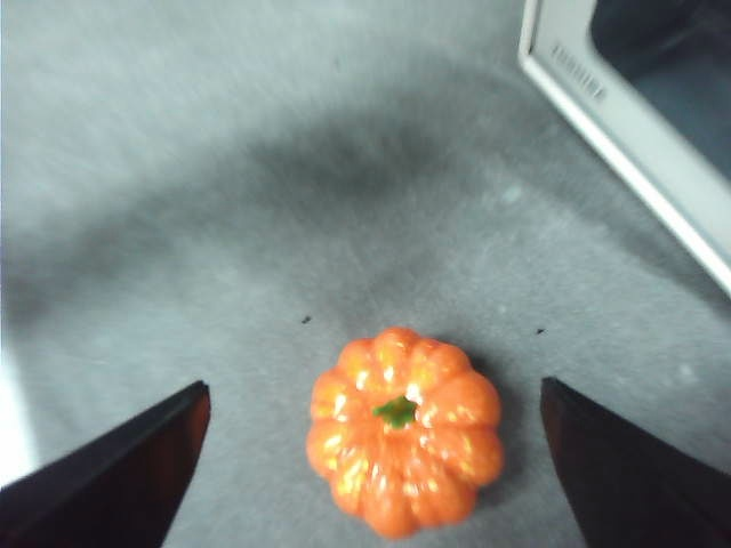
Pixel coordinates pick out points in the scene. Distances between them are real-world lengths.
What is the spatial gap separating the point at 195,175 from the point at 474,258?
0.18m

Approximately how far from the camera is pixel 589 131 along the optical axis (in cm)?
26.7

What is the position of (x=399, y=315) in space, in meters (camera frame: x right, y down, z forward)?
(0.013, 0.023, 0.272)

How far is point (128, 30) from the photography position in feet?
1.26

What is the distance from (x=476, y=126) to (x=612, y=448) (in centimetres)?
25.1

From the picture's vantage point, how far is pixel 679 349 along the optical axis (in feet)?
0.81

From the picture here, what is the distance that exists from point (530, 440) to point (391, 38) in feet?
0.87

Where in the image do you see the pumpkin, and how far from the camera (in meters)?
(404,427), 0.203 meters

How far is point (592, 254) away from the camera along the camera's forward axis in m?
0.27

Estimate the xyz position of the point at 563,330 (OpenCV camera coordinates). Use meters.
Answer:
(0.094, 0.029, 0.258)

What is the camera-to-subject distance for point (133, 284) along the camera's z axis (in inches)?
11.78

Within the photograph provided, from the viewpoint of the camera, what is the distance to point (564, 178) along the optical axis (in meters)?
0.29

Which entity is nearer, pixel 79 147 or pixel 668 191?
pixel 668 191

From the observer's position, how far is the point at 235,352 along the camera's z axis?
0.906 feet

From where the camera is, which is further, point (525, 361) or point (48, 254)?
point (48, 254)

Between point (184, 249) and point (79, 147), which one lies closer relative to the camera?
point (184, 249)

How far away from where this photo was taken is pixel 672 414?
237 mm

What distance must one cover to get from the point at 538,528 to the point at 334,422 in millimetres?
104
